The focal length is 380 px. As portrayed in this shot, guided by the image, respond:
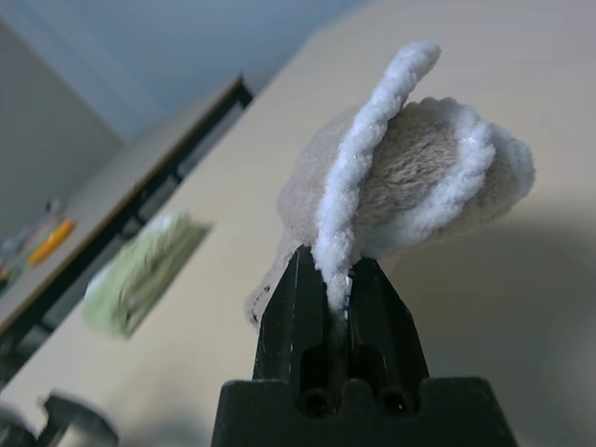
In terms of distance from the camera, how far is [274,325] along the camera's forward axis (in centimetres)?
8.8

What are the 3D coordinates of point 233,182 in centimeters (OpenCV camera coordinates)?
(-9.8, -6.3, 58.0)

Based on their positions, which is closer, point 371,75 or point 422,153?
point 422,153

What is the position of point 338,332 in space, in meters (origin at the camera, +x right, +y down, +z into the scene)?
(0.010, 0.026, 0.091)

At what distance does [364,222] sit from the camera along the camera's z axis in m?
0.12

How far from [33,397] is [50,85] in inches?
94.30

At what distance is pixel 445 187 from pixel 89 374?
44.7cm

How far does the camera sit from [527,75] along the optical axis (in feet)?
1.10

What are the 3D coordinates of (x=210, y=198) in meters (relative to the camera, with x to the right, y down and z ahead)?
(-0.136, -0.041, 0.590)

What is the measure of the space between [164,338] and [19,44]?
2571mm

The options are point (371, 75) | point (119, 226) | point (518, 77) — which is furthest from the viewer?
point (119, 226)

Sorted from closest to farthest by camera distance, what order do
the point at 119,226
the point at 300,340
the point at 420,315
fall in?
the point at 300,340 < the point at 420,315 < the point at 119,226

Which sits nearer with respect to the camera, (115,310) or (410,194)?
(410,194)

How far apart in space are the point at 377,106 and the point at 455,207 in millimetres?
37

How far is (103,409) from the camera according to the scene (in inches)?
13.87

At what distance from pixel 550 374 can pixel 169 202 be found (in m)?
0.66

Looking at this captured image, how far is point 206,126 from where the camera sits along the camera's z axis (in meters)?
1.19

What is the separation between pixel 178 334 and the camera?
0.37 metres

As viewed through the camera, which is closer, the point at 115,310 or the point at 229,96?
the point at 115,310

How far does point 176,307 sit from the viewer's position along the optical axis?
0.41 m

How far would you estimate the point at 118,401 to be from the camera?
346 mm

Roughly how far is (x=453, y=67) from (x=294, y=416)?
0.46 metres

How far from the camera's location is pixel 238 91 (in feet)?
4.28
